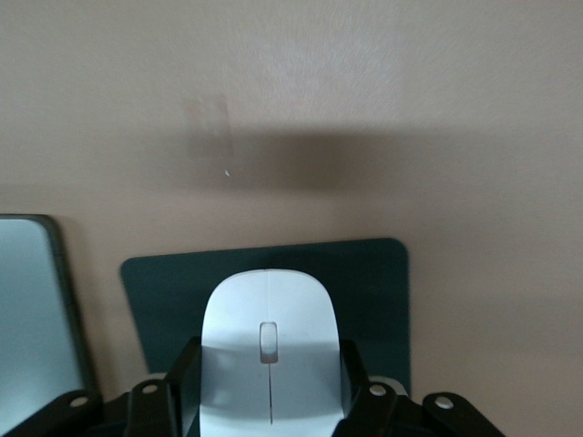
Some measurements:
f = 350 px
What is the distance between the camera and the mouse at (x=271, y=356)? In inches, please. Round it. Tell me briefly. The mouse at (x=271, y=356) appears at a camera distance of 6 in.
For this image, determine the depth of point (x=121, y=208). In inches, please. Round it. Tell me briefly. Point (x=121, y=208) sits 8 in from the camera.
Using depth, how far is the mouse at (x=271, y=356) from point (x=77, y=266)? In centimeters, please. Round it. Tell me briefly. A string stretched from the mouse at (x=271, y=356) to point (x=77, y=266) would measure 14 cm.
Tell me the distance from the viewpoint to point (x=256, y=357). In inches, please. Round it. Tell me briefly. Point (x=256, y=357) is at a depth of 6 in.
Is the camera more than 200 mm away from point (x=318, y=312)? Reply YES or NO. NO
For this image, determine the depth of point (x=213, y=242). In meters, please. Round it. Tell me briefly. Point (x=213, y=242) is at a depth of 0.20 m.
